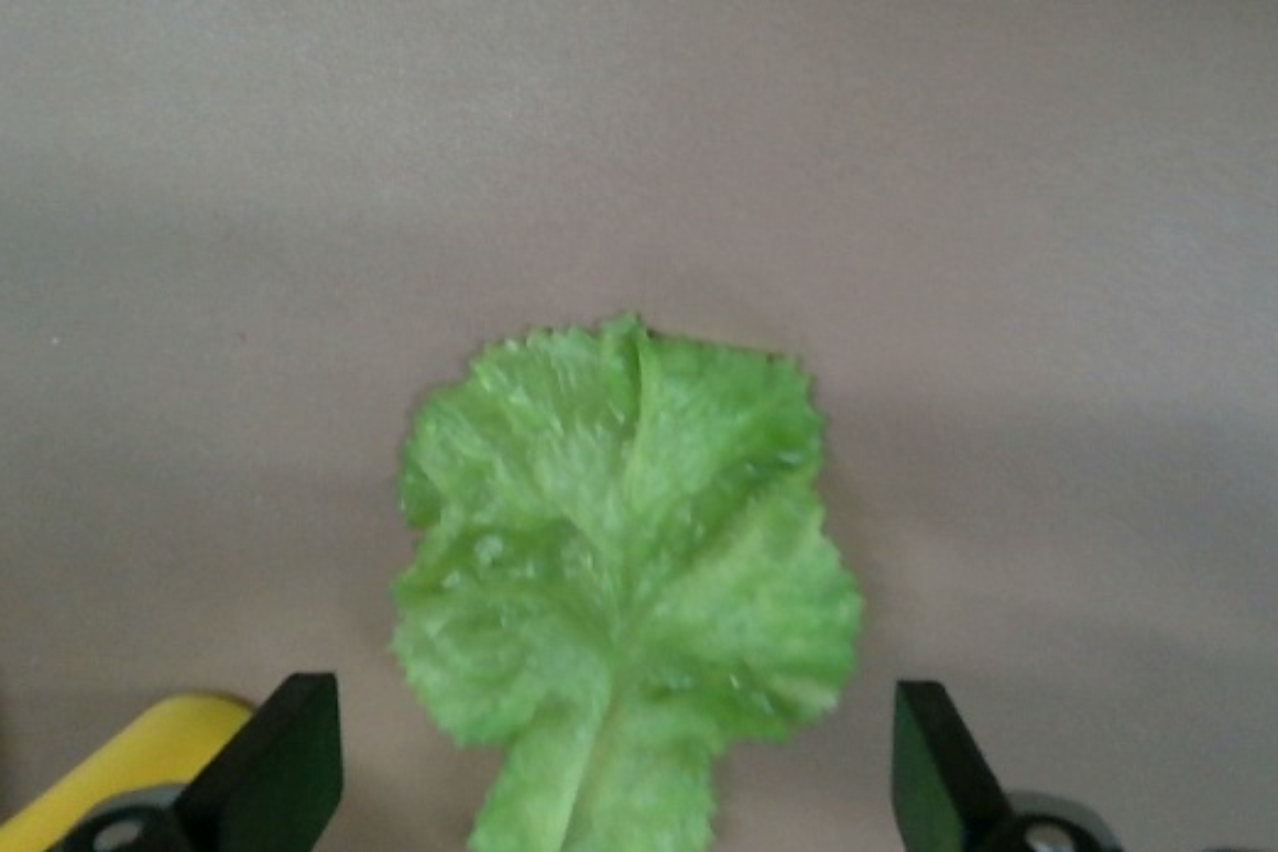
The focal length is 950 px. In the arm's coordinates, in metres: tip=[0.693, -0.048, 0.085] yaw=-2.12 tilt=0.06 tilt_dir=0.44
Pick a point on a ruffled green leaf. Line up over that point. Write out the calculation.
Ruffled green leaf: pixel (627, 610)
Going straight down, the gripper lands at: (657, 574)
Gap right in the picture: about -0.007 m
Gap up in the picture: about -0.009 m
Picture right, in the arm's axes = (cos(yaw), sin(yaw)) = (cos(-2.12), sin(-2.12)) = (-0.522, -0.853)
Picture up, in the arm's axes = (-sin(yaw), cos(yaw)) = (0.853, -0.522)
Move = gap right * picture right + gap up * picture up = -0.007 * (-0.522, -0.853) + (-0.009) * (0.853, -0.522) = (-0.004, 0.011) m
Goal = tip + move = (0.693, -0.048) + (-0.004, 0.011) = (0.689, -0.037) m
Length of the move = sqrt((-0.004)^2 + 0.011^2) = 0.012 m
Lined up before the move (within 0.02 m)? 0.012 < 0.02, so yes
